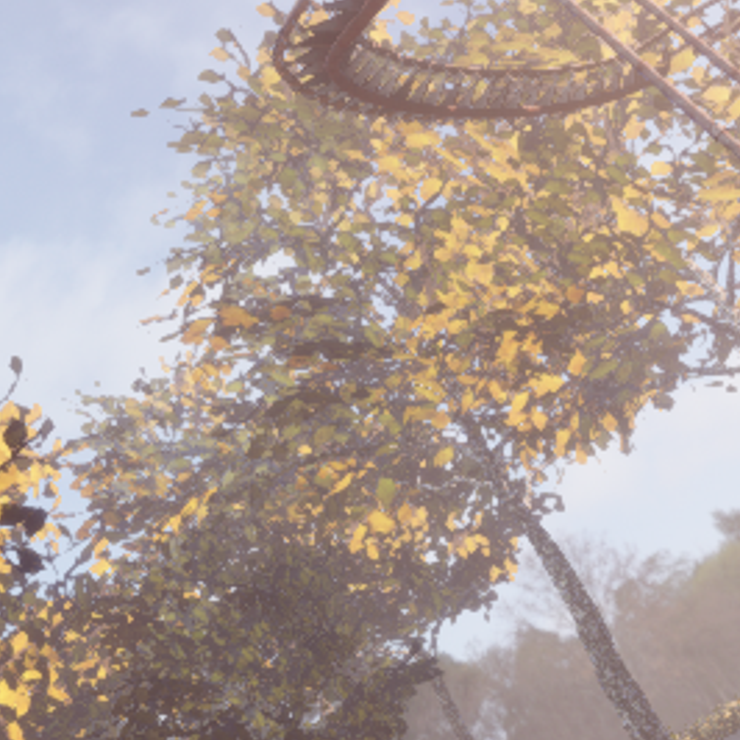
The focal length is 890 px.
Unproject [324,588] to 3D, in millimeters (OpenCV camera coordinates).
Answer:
(-2427, 9502, 43136)

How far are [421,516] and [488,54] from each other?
91.5 feet

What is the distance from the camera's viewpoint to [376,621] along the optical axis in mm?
52514

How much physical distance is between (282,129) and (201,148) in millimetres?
4864

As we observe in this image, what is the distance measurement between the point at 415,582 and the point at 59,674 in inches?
754

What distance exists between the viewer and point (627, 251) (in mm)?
38361

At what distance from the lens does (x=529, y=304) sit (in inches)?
1513

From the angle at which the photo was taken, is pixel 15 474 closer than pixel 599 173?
Yes

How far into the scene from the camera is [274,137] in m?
46.5

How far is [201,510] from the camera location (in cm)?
6255

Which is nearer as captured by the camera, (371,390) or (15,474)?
(15,474)

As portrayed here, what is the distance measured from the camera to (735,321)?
40654mm

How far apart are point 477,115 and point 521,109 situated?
2419 millimetres

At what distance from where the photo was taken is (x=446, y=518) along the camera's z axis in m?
54.0

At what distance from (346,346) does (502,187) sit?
1149 centimetres

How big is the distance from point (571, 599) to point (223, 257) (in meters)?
24.7

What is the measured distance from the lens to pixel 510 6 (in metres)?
40.4

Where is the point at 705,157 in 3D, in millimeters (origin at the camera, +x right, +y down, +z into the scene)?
(13074, -8747, 36271)

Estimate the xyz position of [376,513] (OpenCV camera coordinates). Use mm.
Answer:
(10, 7151, 50230)

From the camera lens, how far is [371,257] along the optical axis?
3761cm
